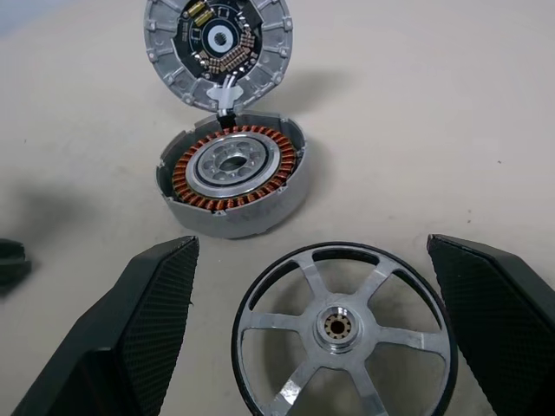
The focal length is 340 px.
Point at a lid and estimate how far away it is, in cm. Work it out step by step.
Location: (220, 52)
Endpoints: (149, 57), (290, 57)
Size in pixels = 290 − 149 = 141 px
True size ≈ 8.7 cm
Distance from the camera = focal length × true size / size in pixels = 340 × 8.7 / 141 = 21.0 cm
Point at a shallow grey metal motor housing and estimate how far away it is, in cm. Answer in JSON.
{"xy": [253, 218], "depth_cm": 18.1}
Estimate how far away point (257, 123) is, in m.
0.227
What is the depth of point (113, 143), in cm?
27.9
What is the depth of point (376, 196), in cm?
19.4
